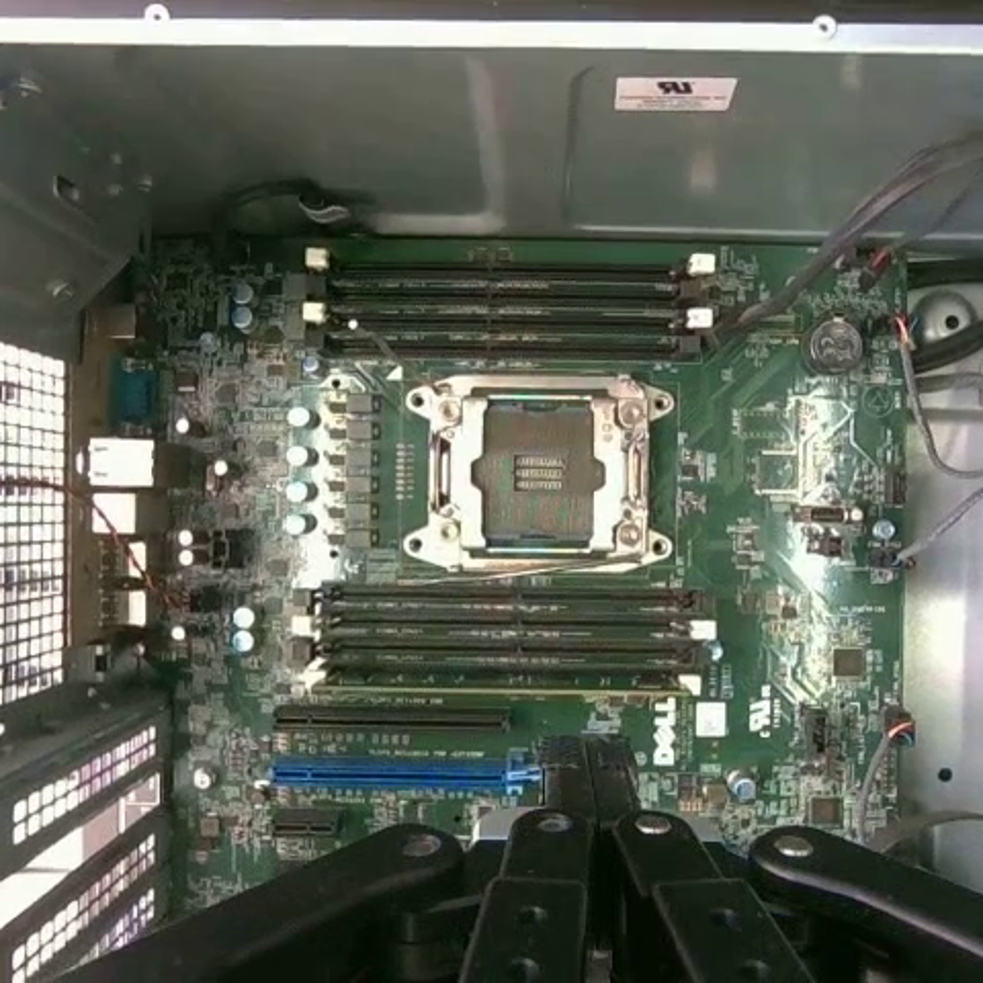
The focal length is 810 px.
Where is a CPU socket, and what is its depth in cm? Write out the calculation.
Pixel: (537, 469)
Opposite edges: (430, 472), (649, 475)
Size in pixels = sqrt((649 - 430)^2 + (475 - 472)^2) = 219 px
True size: about 8.4 cm
Distance from the camera = focal length * true size / size in pixels = 810 * 8.4 / 219 = 31.1 cm
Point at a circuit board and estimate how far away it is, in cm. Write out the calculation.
Pixel: (496, 510)
Opposite edges: (169, 574), (892, 563)
Size in pixels = sqrt((892 - 169)^2 + (574 - 563)^2) = 723 px
True size: about 27.8 cm
Distance from the camera = focal length * true size / size in pixels = 810 * 27.8 / 723 = 31.1 cm
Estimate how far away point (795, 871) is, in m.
0.094
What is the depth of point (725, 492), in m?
0.313
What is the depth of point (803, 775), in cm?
31.1
